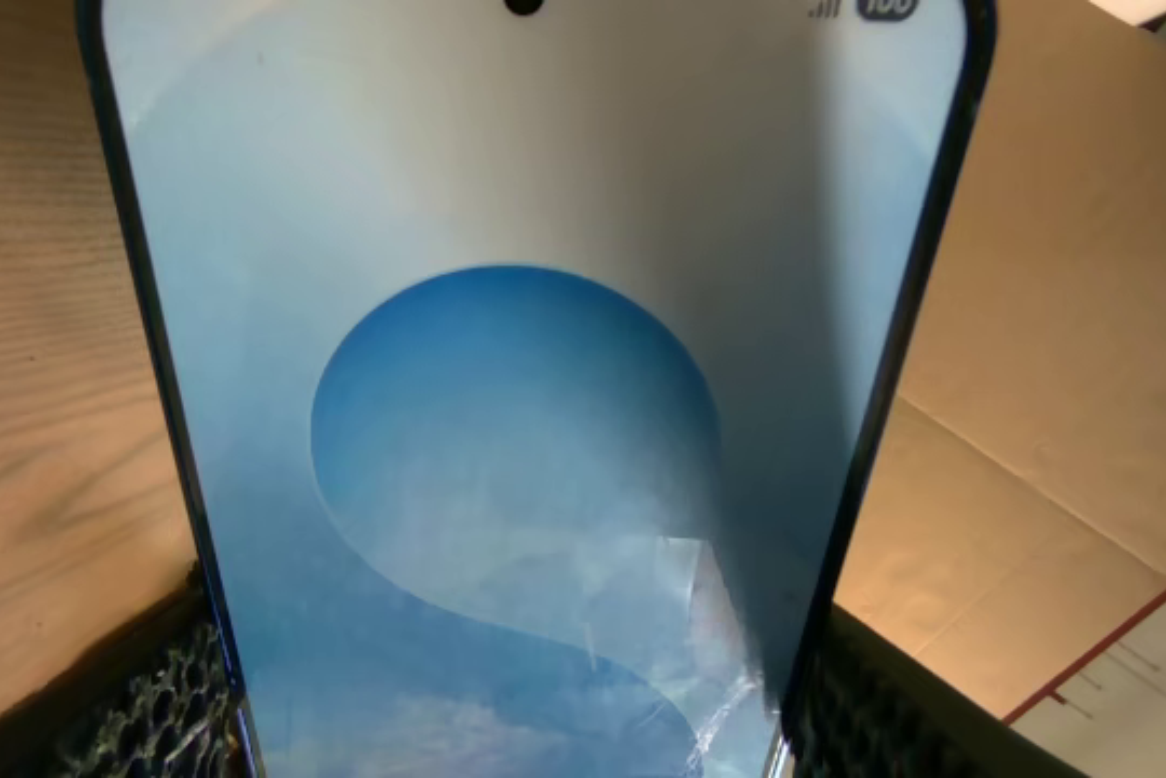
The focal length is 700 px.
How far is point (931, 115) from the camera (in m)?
0.06
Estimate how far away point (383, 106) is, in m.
0.07
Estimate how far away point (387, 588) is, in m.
0.09
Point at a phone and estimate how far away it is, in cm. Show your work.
Location: (530, 230)
Edge pixels: (160, 389), (892, 389)
Apparent span = 892 - 160 = 732 px
True span ≈ 7.9 cm
Distance = focal length * true span / apparent span = 700 * 7.9 / 732 = 7.6 cm
